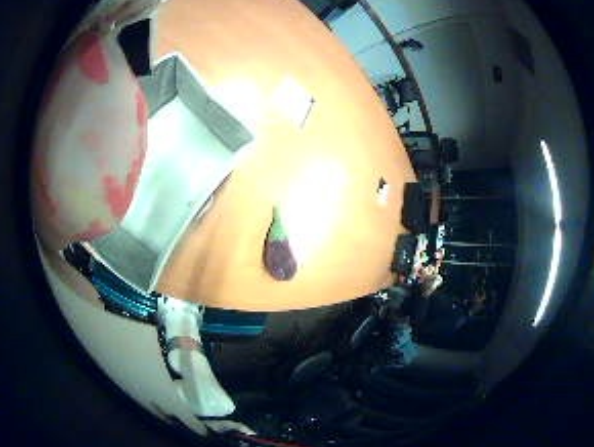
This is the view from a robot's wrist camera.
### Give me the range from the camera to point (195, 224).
0.342 meters

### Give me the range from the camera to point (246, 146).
0.233 meters

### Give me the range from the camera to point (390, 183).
0.964 meters

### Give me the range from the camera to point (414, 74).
1.265 meters

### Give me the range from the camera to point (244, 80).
0.310 meters

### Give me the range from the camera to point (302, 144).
0.475 meters

